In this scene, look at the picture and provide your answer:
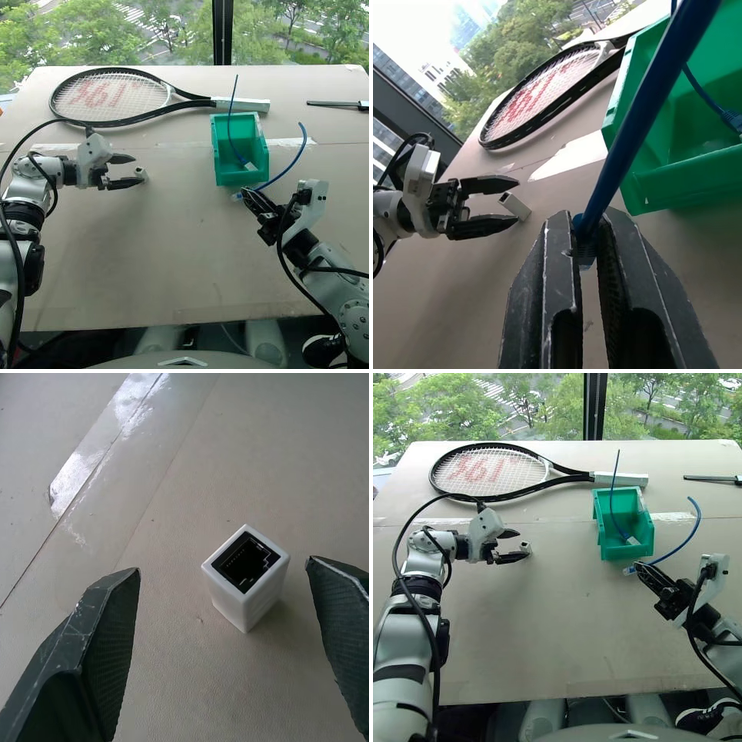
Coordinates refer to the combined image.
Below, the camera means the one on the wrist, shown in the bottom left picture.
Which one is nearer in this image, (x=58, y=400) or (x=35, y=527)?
(x=35, y=527)

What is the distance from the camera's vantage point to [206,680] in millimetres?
114

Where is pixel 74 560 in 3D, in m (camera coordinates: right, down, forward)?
(-0.055, 0.001, 0.154)

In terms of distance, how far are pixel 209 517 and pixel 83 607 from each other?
0.089m

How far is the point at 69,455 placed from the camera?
188mm

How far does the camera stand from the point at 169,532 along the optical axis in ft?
0.490

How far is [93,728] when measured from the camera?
66 mm

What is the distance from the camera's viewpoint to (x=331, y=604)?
0.085m

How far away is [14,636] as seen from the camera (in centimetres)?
14.0

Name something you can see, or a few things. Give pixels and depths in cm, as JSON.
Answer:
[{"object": "white coupler", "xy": [246, 576], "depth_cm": 9.9}]

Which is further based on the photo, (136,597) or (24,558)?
(24,558)

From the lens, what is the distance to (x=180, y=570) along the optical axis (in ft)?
0.454

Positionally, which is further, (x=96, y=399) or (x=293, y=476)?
(x=96, y=399)

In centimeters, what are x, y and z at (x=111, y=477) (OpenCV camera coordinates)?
(-4.1, -4.5, 17.4)

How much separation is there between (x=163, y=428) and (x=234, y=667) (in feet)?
0.462

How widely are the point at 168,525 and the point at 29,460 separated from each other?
107 millimetres

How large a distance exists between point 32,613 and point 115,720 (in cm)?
8.9

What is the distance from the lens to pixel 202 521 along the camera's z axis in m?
0.148
